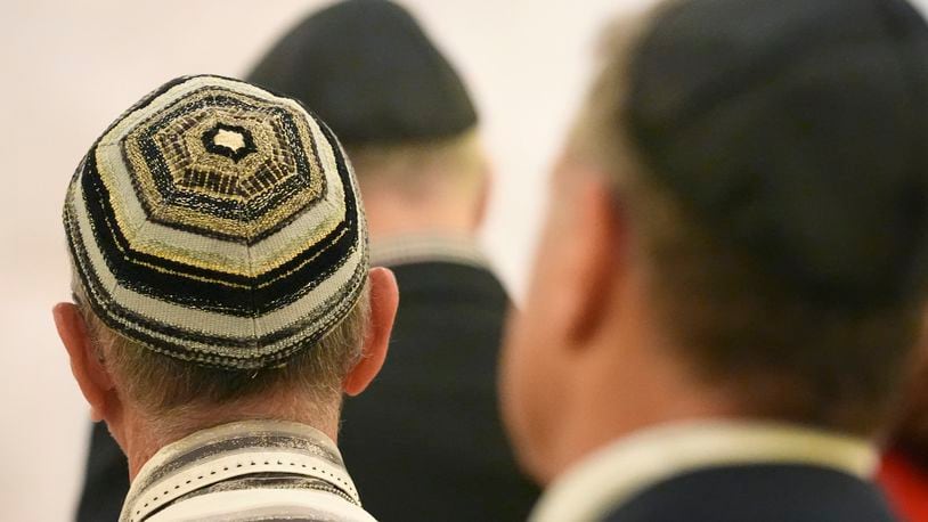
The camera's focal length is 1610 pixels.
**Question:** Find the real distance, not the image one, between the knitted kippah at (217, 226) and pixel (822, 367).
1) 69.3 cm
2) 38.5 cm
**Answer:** 2) 38.5 cm

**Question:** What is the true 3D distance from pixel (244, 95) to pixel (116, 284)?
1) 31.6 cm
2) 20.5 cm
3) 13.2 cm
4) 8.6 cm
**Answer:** 3) 13.2 cm

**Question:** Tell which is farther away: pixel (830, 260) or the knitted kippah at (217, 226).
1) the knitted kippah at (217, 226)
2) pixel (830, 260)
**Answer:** 1) the knitted kippah at (217, 226)

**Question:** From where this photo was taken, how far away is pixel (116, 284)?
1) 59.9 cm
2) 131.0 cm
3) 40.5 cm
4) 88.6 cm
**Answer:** 4) 88.6 cm

